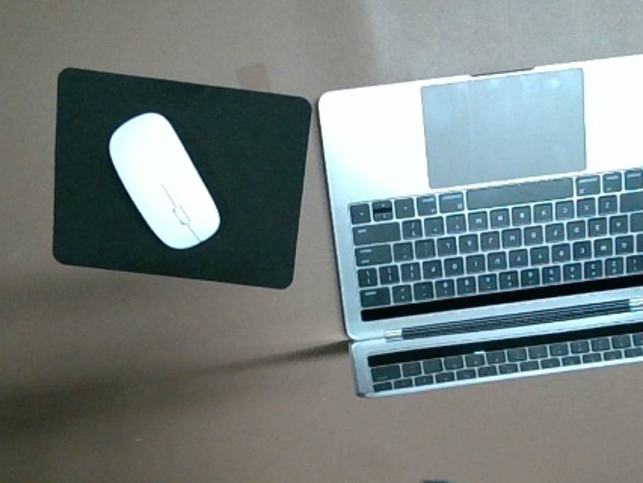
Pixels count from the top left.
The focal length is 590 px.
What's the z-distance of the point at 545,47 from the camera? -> 485 mm
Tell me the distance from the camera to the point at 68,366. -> 518 mm
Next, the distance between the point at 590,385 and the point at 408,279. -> 202 mm
